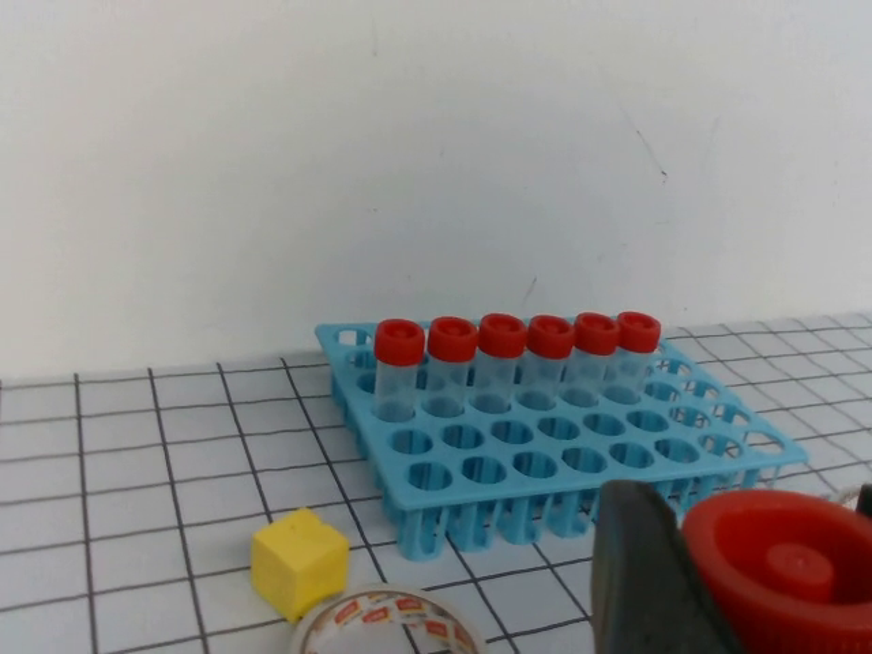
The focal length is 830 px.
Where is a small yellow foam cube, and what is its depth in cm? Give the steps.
Pixel: (297, 552)
Endpoints: (257, 589), (340, 534)
Size in the image = √((340 - 257)² + (589 - 534)²) = 100 px
True size ≈ 5.4 cm
Distance = focal length · true size / size in the image = 830 · 5.4 / 100 = 44.8 cm
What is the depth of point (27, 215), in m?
0.565
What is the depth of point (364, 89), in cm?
60.2
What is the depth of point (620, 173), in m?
0.700
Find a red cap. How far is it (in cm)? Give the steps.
Pixel: (453, 341)
Endpoints: (428, 339), (477, 339)
Size in the image = 477 - 428 = 49 px
True size ≈ 3.0 cm
Distance = focal length · true size / size in the image = 830 · 3.0 / 49 = 50.8 cm
